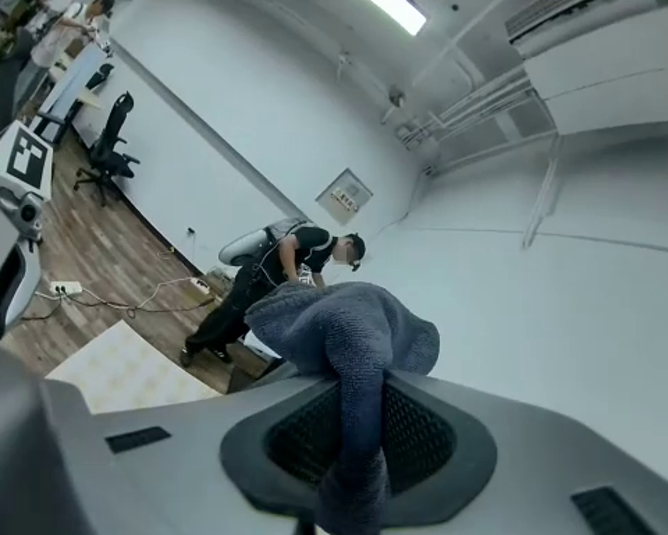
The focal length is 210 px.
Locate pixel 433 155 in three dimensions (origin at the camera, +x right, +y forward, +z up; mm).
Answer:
(1187, 2202, 1383)

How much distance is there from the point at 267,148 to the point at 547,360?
2879 millimetres

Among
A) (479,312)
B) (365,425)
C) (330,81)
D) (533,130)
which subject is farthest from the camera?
(330,81)

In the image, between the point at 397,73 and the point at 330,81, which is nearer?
the point at 397,73

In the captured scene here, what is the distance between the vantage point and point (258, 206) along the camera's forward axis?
2.425 meters

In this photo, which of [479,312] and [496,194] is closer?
[479,312]

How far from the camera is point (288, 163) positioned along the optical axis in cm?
230.2

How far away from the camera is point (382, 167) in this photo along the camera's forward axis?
7.940ft

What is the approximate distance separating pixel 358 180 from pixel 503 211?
170.2 cm

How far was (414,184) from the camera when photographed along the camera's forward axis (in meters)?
2.504

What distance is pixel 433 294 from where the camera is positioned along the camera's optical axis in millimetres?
1191

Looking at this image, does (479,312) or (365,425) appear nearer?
(365,425)

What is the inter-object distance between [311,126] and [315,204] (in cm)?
94.5

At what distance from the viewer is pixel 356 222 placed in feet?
8.325

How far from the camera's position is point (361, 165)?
238.9 cm

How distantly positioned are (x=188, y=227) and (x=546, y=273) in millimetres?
3275

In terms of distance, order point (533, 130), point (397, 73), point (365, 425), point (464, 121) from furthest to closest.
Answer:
point (397, 73), point (464, 121), point (533, 130), point (365, 425)

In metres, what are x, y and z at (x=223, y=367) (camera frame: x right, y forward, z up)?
(-0.949, 1.606, -0.832)

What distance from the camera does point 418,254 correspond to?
164.8 centimetres

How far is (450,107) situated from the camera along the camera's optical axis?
58.67 inches

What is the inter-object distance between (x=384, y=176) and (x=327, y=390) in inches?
107.16

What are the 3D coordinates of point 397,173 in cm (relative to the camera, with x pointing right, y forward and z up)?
(78.6, 245.4, 120.4)

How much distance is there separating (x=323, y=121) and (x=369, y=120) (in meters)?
0.571
